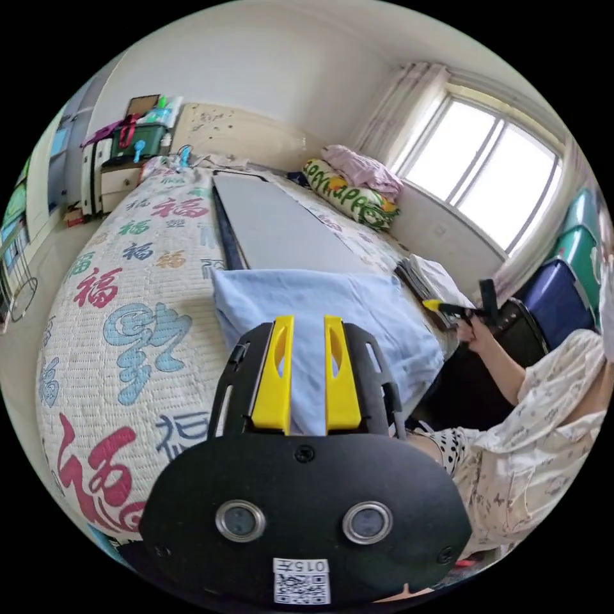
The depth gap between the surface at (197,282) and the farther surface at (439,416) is 76.3 centimetres.
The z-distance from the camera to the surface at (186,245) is 49.0 centimetres.
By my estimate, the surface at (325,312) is 50.7 centimetres from the camera.
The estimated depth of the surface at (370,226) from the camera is 192.4 centimetres.
